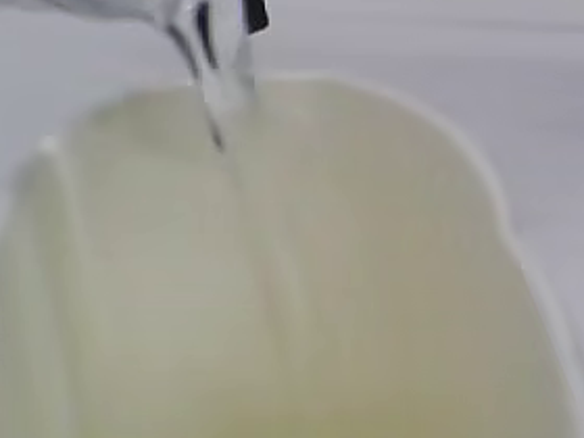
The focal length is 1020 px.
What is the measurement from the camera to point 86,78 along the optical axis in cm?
41.6

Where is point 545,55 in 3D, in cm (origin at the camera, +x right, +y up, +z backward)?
(9.7, 6.3, -39.9)

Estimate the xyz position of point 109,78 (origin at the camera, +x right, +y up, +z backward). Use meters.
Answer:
(-0.074, 0.057, -0.414)

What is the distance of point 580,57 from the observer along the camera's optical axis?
39.5 centimetres

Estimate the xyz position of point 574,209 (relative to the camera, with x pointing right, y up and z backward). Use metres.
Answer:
(0.087, 0.003, -0.319)

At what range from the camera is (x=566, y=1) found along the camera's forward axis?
43.4 centimetres

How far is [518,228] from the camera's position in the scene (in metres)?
0.311

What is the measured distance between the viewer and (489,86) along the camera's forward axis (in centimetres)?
38.4

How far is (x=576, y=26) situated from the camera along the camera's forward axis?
0.415 metres

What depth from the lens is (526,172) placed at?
33.7cm

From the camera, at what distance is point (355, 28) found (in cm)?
43.1

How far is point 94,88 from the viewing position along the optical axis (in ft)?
1.342
